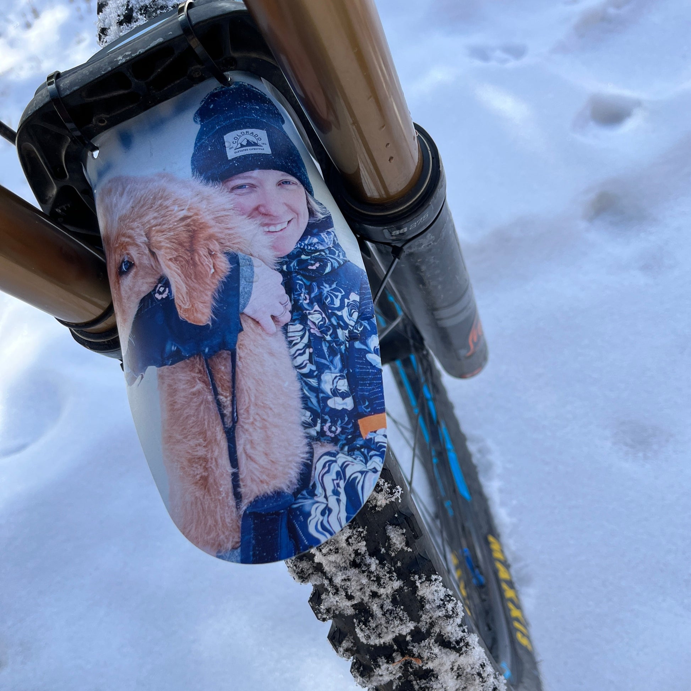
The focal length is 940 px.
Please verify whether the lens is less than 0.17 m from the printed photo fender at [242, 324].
no
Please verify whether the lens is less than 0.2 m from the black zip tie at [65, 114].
no
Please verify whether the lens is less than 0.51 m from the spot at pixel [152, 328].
yes
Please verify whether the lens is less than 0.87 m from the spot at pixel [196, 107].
yes
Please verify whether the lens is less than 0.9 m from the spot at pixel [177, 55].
yes
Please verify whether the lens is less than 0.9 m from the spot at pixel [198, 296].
yes
